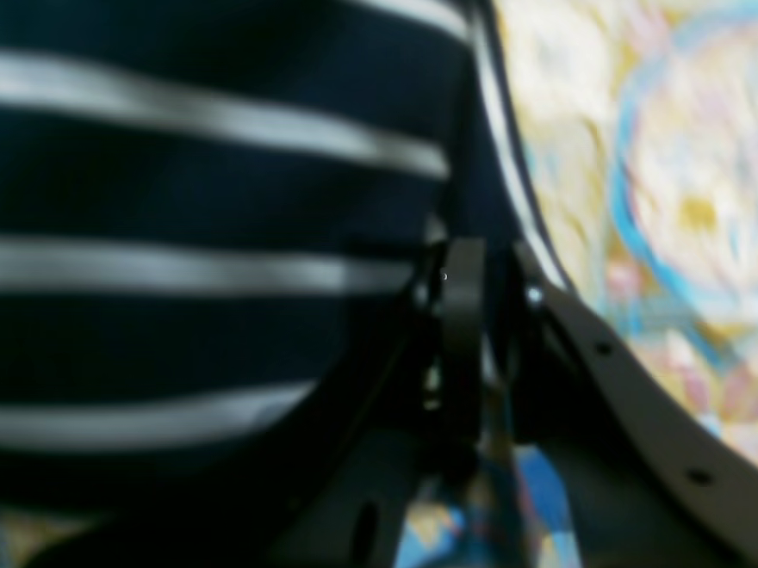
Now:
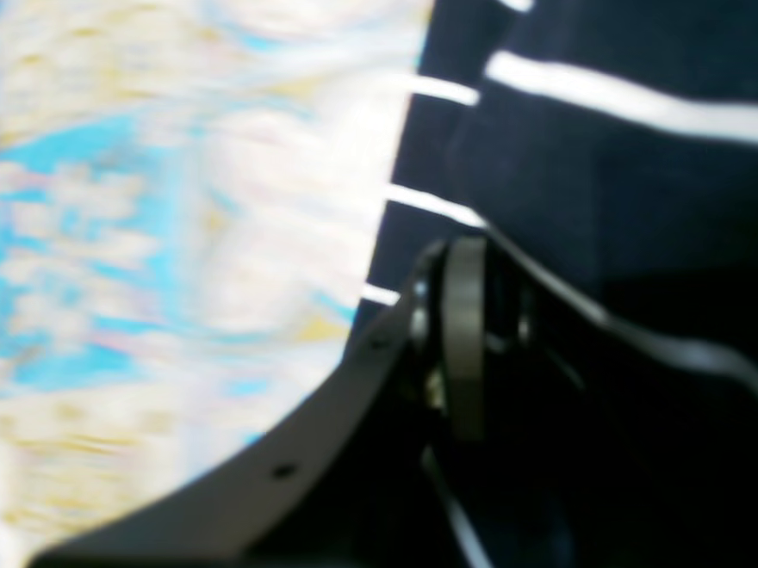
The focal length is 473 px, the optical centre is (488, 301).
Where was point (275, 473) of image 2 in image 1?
on the gripper
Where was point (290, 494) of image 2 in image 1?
on the gripper
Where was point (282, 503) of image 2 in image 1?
on the gripper
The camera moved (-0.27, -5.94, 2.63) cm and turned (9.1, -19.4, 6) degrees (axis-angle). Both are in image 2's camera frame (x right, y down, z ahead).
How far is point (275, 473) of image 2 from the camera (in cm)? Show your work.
Match in image 1: it moves with the camera, so can't triangulate
Depth by eye ≈ 5.6 cm
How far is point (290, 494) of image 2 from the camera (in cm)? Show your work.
Match in image 1: it moves with the camera, so can't triangulate
Depth by eye ≈ 5.1 cm
